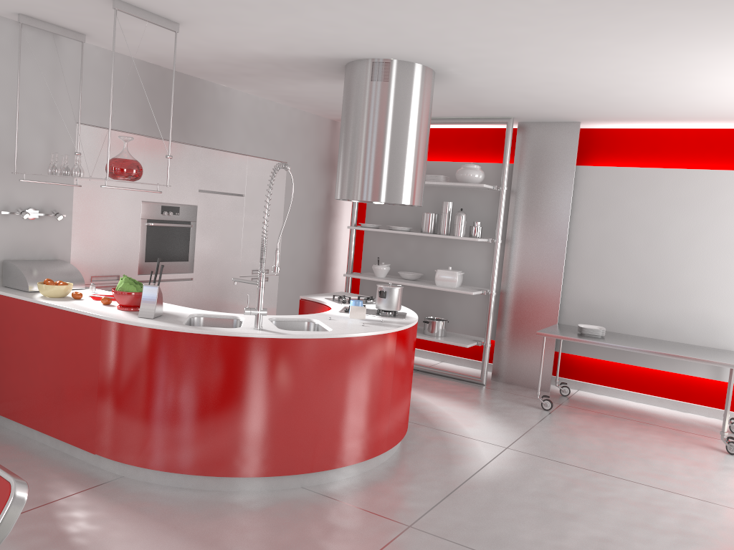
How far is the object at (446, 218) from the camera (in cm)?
630.8
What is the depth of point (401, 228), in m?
6.525
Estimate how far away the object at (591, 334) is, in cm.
559.0
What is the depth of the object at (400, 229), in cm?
654.7
